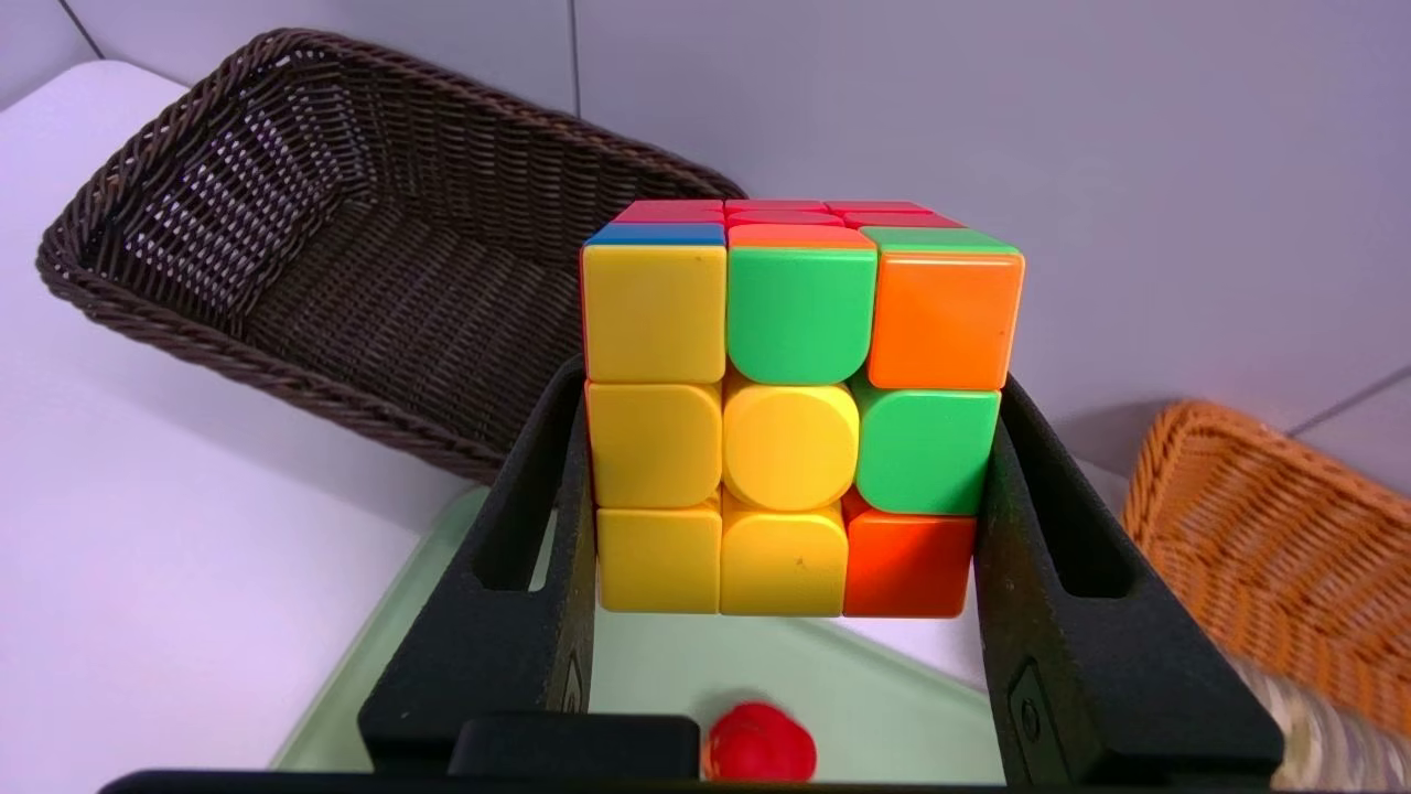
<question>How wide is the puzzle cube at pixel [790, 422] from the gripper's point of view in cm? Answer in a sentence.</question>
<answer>To fit around the puzzle cube at pixel [790, 422], the fingers should spread 2.0 centimetres.</answer>
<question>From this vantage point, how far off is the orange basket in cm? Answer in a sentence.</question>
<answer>From the viewpoint of this photo, the orange basket is 37.8 centimetres away.</answer>
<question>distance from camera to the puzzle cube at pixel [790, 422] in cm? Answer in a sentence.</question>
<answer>The distance from the camera to the puzzle cube at pixel [790, 422] is 10.6 centimetres.</answer>
